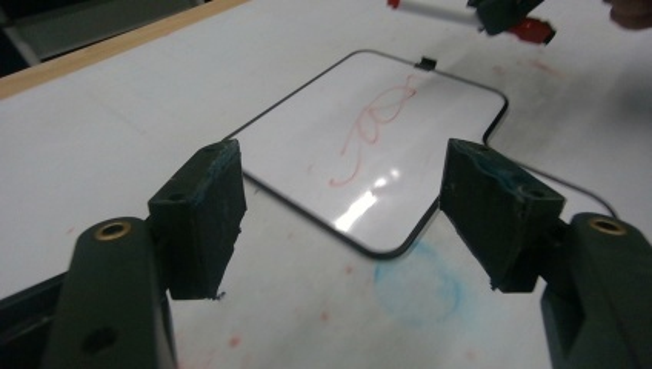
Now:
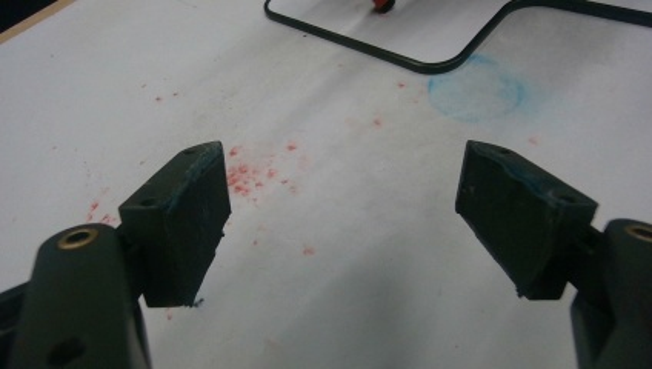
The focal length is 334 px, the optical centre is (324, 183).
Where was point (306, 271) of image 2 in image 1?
out of view
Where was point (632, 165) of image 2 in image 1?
out of view
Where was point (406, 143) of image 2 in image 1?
[353, 348]
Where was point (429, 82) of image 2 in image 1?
[376, 270]
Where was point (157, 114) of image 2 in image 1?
hidden
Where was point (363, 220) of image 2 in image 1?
out of view
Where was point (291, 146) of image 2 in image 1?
[234, 340]
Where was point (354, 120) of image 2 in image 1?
[302, 311]
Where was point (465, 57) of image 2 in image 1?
[408, 245]
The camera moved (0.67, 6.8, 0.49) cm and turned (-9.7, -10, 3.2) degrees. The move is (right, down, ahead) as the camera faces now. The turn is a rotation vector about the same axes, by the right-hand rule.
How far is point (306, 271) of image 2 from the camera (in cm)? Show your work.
Match in image 1: out of view, so can't triangulate
Estimated depth ≈ 13.3 cm
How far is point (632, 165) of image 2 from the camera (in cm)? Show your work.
Match in image 1: out of view, so can't triangulate
Estimated depth ≈ 13.1 cm
